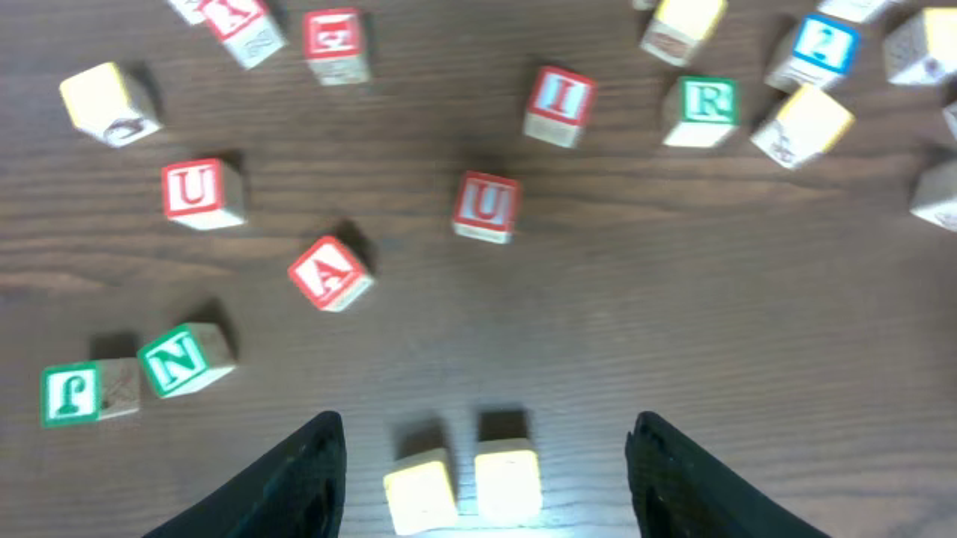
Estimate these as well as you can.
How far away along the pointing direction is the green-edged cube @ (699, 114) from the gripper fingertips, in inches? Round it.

8 inches.

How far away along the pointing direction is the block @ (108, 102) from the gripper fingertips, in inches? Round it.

8 inches.

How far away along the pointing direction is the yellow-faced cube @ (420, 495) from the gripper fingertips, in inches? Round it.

4 inches.

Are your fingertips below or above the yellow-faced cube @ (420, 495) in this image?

Above.

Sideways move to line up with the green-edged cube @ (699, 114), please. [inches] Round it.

5 inches to the right.

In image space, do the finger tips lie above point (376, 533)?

Yes.

